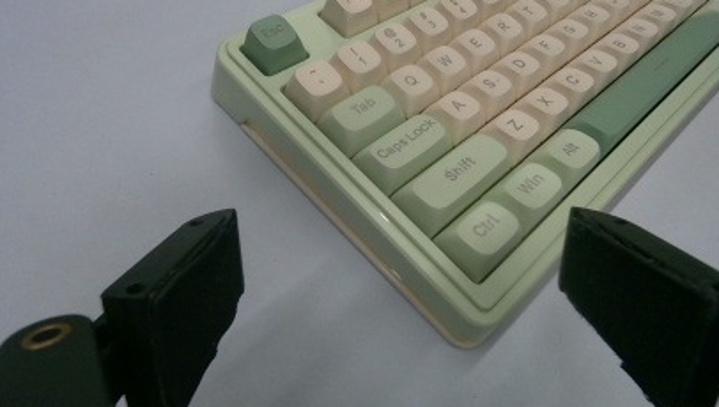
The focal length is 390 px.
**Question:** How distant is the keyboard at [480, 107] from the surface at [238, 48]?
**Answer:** 9.4 cm.

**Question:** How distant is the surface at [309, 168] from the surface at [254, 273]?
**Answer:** 4.1 cm.

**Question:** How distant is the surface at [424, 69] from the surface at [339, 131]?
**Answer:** 4.7 cm.

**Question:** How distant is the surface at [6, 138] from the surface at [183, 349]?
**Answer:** 15.5 cm.

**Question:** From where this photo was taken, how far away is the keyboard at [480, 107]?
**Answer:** 13.8 cm.

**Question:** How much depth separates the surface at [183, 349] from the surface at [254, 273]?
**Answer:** 6.5 cm.

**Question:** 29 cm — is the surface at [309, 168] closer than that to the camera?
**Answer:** Yep.

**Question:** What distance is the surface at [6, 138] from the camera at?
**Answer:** 15.8 cm.

